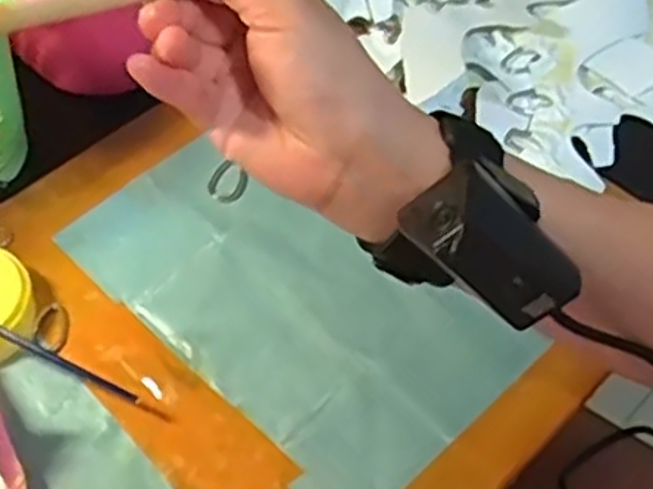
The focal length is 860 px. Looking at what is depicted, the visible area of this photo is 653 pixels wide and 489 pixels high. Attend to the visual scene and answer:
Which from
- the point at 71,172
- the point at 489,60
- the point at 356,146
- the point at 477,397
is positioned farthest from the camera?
the point at 489,60

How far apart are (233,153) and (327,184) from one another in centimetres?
4.5

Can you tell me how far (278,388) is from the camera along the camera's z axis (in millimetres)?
462

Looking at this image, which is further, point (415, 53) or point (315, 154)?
point (415, 53)

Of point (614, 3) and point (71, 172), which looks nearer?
point (71, 172)

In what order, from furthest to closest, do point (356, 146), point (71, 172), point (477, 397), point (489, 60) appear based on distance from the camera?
point (489, 60) > point (71, 172) > point (477, 397) > point (356, 146)

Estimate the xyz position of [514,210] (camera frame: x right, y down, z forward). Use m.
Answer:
(0.066, -0.012, 0.308)

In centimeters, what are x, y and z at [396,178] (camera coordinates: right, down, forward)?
(2.6, -2.5, 33.0)

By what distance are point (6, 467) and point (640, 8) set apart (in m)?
0.51

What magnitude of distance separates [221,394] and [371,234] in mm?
159

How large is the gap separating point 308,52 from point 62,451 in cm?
24.6

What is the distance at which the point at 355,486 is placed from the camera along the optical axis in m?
0.43

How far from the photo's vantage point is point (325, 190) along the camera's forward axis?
0.34 metres

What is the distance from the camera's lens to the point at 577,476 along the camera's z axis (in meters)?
0.59

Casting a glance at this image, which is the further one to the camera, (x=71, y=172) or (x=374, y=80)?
(x=71, y=172)

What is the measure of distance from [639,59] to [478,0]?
120mm

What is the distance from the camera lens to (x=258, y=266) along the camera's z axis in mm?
502

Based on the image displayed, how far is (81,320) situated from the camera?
0.48m

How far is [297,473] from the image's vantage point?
1.429ft

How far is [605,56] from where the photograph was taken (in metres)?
0.59

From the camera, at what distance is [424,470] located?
43.7 centimetres

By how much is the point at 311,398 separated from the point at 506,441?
103mm

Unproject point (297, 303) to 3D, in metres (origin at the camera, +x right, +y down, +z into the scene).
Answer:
(-0.017, 0.033, 0.488)
